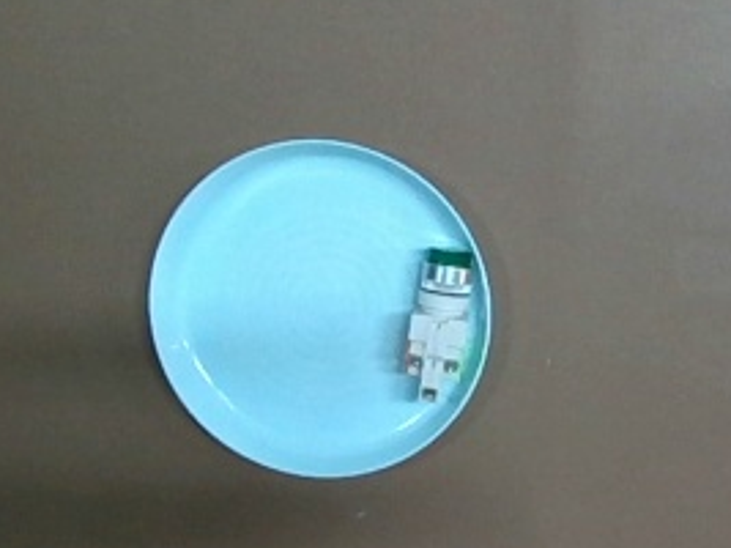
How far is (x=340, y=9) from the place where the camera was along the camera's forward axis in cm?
58.0

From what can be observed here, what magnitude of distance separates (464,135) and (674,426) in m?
0.20

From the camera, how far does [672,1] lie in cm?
55.0

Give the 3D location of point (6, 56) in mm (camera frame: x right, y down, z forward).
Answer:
(-186, -113, 613)

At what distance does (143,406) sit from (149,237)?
0.10m

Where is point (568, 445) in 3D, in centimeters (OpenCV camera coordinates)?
(11.5, 9.7, 59.0)

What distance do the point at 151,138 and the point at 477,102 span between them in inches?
6.96

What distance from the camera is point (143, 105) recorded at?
1.983 feet

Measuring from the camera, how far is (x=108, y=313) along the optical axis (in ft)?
2.04

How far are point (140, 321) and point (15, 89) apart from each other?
0.456 feet

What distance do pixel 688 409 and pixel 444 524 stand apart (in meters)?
0.16

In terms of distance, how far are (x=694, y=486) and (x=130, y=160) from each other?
36.1cm

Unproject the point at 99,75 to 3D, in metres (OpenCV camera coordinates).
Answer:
(-0.137, -0.104, 0.606)

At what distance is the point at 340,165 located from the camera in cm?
58.6

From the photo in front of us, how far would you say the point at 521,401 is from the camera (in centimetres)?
59.1

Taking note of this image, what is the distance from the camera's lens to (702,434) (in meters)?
0.58

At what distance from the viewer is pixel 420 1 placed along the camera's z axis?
1.877 ft

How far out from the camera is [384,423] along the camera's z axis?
1.974ft
